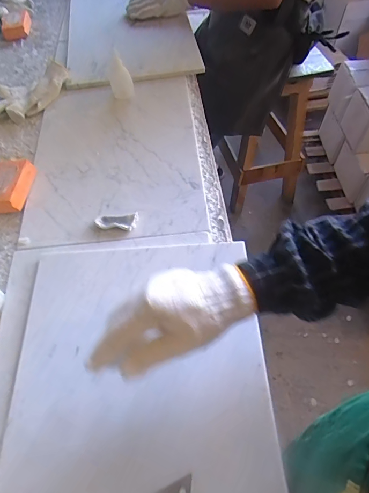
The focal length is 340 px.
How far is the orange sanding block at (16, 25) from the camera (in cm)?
87.8
